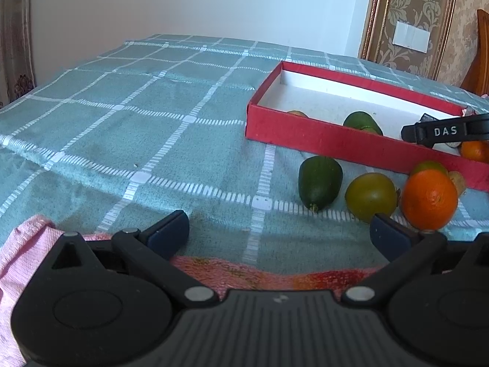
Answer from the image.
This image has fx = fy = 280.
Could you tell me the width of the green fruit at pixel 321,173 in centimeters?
2.9 cm

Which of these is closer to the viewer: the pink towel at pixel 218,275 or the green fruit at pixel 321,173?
The pink towel

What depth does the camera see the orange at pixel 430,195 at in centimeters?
16.2 cm

